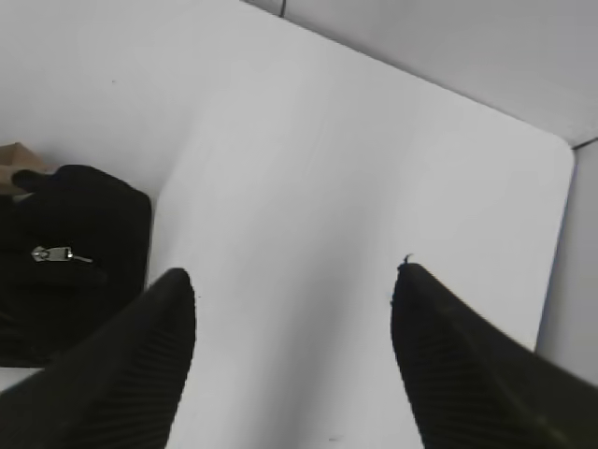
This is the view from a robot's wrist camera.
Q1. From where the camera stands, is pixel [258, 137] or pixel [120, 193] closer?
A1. Pixel [120, 193] sits closer.

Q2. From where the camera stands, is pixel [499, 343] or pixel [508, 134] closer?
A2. Pixel [499, 343] sits closer.

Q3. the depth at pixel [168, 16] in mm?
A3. The camera is 474 millimetres from pixel [168, 16].

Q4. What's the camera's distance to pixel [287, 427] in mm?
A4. Depth: 434 millimetres.

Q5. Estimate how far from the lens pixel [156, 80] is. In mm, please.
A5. I'd estimate 464 millimetres.

